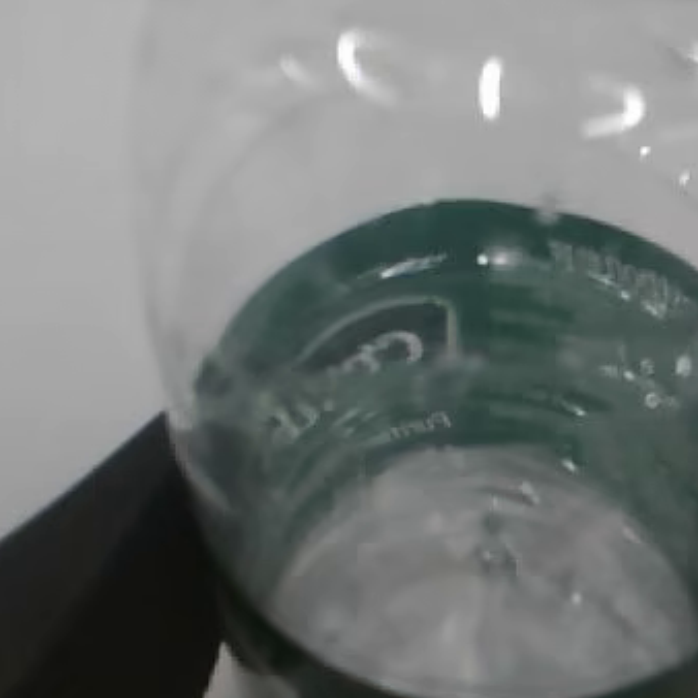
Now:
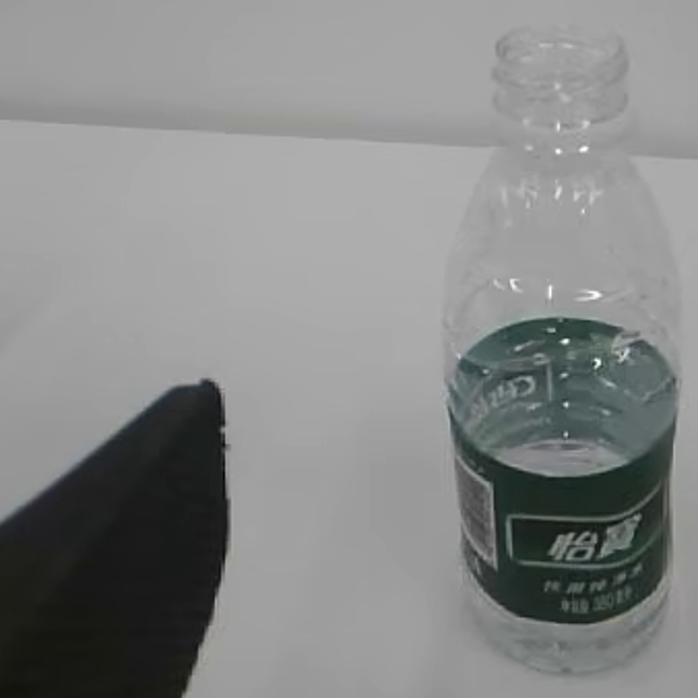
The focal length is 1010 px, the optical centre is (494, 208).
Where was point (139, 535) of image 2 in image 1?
on the gripper
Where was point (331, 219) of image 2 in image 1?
[37, 66]
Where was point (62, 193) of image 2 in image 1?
out of view
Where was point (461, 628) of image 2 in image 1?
out of view
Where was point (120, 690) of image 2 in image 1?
on the gripper
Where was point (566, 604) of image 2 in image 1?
out of view
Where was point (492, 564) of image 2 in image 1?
out of view
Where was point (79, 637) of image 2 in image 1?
on the gripper
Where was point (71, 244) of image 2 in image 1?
out of view
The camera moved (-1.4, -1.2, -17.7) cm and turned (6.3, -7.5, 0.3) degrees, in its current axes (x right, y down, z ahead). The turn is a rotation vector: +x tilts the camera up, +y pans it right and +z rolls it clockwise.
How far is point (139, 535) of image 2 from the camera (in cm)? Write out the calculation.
In image 1: it moves with the camera, so can't triangulate
Depth ≈ 9.3 cm
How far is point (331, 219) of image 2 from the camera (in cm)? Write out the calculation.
In image 1: (37, 66)
Lens distortion: small
Corrected for the turn = (37, 66) rotated by (-6.3, 7.5, -0.3) degrees = (191, 184)
Shift in x = 191 − 331 = -140 px
Pixels from centre = 191 − 494 = -303 px
Depth = (focal length × move right − pixels from centre × move ahead) ÷ shift = (1010 × (-1.4) − (-303) × (-17.7)) ÷ (-140) = (-1414 − 5363.1) ÷ (-140) = -6777.1 ÷ (-140) = 48.4 cm
